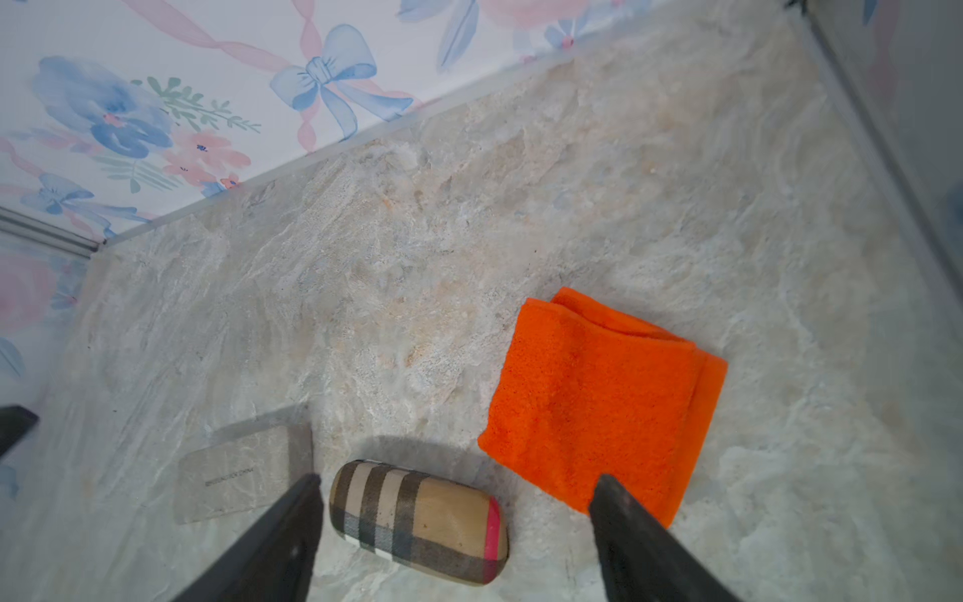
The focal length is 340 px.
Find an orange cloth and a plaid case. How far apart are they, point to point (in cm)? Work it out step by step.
Orange cloth: pixel (603, 402), depth ≈ 25.4 cm
Plaid case: pixel (429, 523), depth ≈ 26.5 cm
Gap across the image ≈ 16.1 cm
Depth gap = 26.5 − 25.4 = 1.1 cm
Straight-line distance = √(gap across the image² + depth gap²) = √(16.1² + 1.1²) = 16.1 cm
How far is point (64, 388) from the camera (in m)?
0.579
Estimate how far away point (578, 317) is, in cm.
26.5
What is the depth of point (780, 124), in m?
0.285
